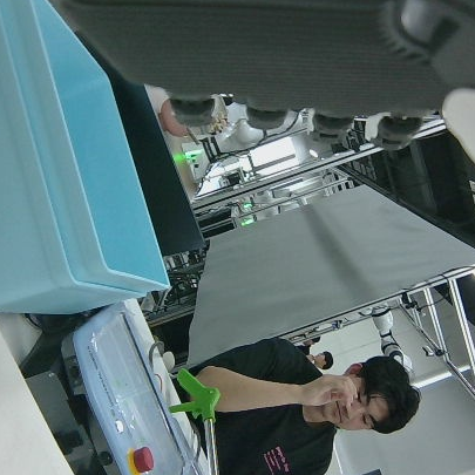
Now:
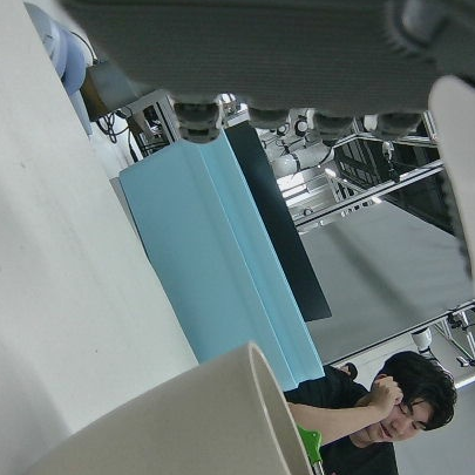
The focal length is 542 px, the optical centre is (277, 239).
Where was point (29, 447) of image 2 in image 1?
out of view
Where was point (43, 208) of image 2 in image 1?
out of view
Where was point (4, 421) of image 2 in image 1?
out of view
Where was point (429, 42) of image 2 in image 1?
on the gripper
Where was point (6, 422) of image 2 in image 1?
out of view
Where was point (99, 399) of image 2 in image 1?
out of view
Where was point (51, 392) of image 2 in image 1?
out of view
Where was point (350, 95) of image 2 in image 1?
on the gripper
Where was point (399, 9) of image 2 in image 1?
on the gripper
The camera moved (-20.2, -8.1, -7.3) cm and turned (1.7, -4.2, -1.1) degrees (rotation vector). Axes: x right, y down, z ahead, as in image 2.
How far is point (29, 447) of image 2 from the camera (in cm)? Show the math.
Match in image 1: out of view, so can't triangulate
Depth by eye ≈ 21.4 cm
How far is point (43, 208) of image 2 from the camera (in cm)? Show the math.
Match in image 1: out of view, so can't triangulate
Depth by eye ≈ 34.2 cm
